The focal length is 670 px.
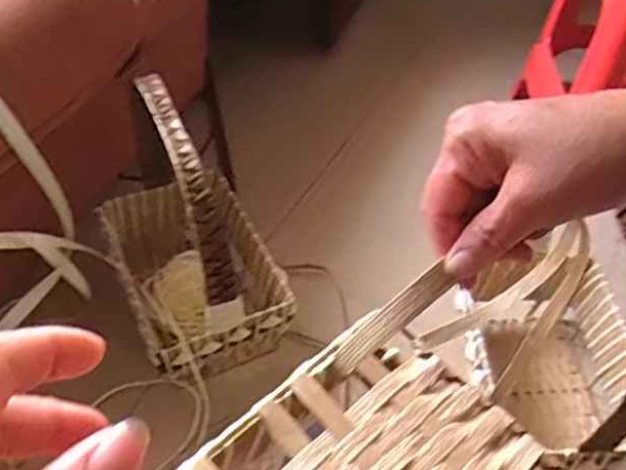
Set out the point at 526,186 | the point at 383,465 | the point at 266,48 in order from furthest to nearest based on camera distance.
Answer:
the point at 266,48 → the point at 383,465 → the point at 526,186

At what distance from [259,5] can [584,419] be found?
1.358 m

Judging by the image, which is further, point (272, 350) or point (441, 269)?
point (272, 350)

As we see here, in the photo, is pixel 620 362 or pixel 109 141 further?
pixel 109 141

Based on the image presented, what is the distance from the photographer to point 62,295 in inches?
42.23

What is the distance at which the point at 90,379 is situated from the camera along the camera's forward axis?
1095 mm

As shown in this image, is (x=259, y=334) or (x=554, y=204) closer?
(x=554, y=204)

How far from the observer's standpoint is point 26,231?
0.917 meters

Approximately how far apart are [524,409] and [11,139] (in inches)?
34.99

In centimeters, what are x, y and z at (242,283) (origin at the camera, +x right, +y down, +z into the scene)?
(-12.9, 8.9, 123.4)

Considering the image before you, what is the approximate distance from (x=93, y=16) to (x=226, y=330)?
512 millimetres

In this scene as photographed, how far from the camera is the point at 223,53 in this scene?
2.032 metres

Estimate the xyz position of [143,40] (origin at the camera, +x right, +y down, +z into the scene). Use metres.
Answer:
(-0.281, -0.321, 1.112)

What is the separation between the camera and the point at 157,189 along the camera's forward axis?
121.6cm

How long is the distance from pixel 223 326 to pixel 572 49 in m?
1.097

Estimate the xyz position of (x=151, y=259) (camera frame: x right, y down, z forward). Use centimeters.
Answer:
(-30.2, 4.5, 125.7)

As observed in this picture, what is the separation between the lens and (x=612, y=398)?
1.054 m

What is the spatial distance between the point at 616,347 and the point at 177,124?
736mm

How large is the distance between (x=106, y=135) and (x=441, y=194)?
3.104ft

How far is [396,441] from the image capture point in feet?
1.260

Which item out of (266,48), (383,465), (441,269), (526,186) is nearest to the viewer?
(526,186)

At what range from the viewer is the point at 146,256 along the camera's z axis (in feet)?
4.113

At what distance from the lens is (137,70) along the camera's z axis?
1137mm
